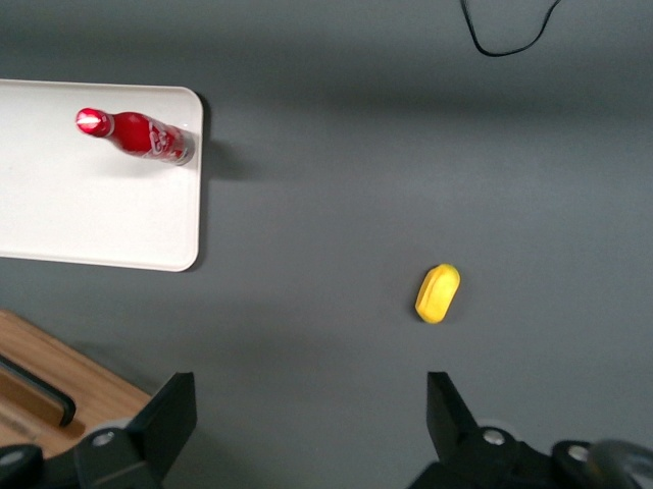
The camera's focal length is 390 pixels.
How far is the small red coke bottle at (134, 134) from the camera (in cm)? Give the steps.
Real span ≈ 4.9 cm
Opposite edges: (127, 153), (142, 114)
Span in pixels = √((142 - 127)² + (153 - 114)²) = 42 px
Depth = focal length × real span / span in pixels = 390 × 4.9 / 42 = 45.5 cm
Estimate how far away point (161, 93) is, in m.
0.57
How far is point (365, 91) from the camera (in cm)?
54.5
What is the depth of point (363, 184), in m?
0.56
